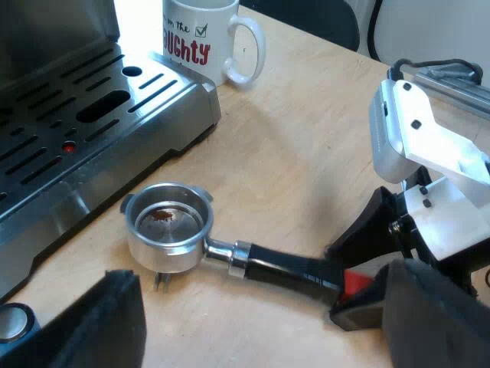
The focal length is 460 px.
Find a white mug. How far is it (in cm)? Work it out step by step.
Pixel: (200, 27)
Edges: (164, 42), (264, 42)
Size in pixels = 264 - 164 = 100 px
Physical size: about 11.1 cm
Depth = focal length * physical size / size in pixels = 460 * 11.1 / 100 = 51.1 cm
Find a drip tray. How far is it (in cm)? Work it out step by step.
Pixel: (94, 123)
Edges: (21, 85), (114, 200)
Size in pixels = sqrt((114 - 21)^2 + (200 - 85)^2) = 148 px
Physical size: about 12.5 cm
Depth = focal length * physical size / size in pixels = 460 * 12.5 / 148 = 38.9 cm
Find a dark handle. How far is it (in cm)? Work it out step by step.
Pixel: (315, 277)
Edges: (247, 263), (343, 284)
Size in pixels = sqrt((343 - 247)^2 + (284 - 263)^2) = 98 px
Physical size: about 7.2 cm
Depth = focal length * physical size / size in pixels = 460 * 7.2 / 98 = 33.8 cm
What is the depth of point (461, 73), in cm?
58.4
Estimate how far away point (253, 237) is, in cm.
39.6
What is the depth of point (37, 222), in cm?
31.6
